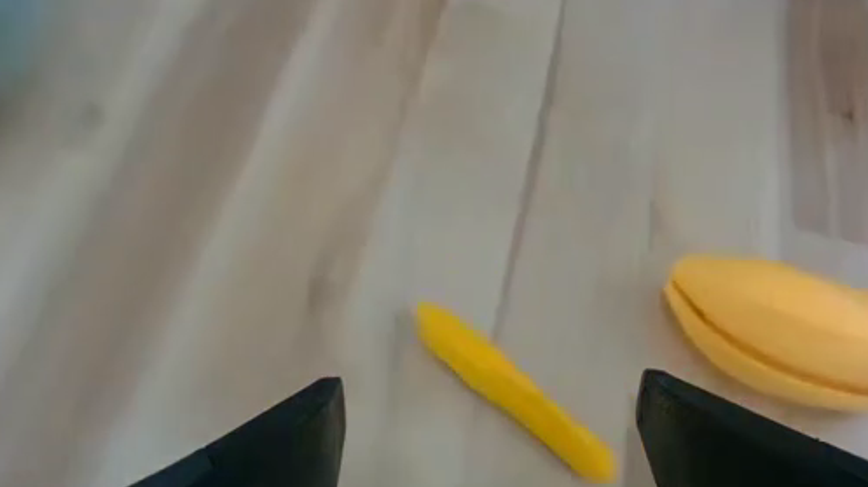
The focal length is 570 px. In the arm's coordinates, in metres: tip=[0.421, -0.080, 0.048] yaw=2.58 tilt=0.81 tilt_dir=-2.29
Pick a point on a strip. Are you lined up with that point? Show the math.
Strip: pixel (510, 395)
Going straight down, the gripper lands at: (446, 449)
Offset right in the picture ≈ 0.016 m
Offset up in the picture ≈ 0.012 m
Picture right, in the arm's axes = (cos(yaw), sin(yaw)) = (cos(2.58), sin(2.58)) = (-0.846, 0.533)
Picture up, in the arm's axes = (-sin(yaw), cos(yaw)) = (-0.533, -0.846)
Move = offset right × picture right + offset up × picture up = 0.016 × (-0.846, 0.533) + 0.012 × (-0.533, -0.846) = (-0.020, -0.002) m
New position = tip + move = (0.421, -0.080) + (-0.020, -0.002) = (0.401, -0.082) m
Distance to move = √((-0.020)² + (-0.002)²) = 0.02010 m
Lined up (within 0.02 m)? 0.02010 ≥ 0.02, so no
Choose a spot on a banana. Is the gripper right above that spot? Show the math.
Banana: pixel (826, 327)
Going straight down, the gripper lands at: (446, 449)
Offset right in the picture ≈ 0.095 m
Offset up in the picture ≈ 0.027 m
Picture right, in the arm's axes = (cos(yaw), sin(yaw)) = (cos(2.58), sin(2.58)) = (-0.846, 0.533)
Picture up, in the arm's axes = (-sin(yaw), cos(yaw)) = (-0.533, -0.846)
Move = offset right × picture right + offset up × picture up = 0.095 × (-0.846, 0.533) + 0.027 × (-0.533, -0.846) = (-0.095, 0.028) m
New position = tip + move = (0.421, -0.080) + (-0.095, 0.028) = (0.326, -0.052) m
Distance to move = √((-0.095)² + 0.028²) = 0.099 m
Lined up (within 0.02 m)? 0.099 ≥ 0.02, so no
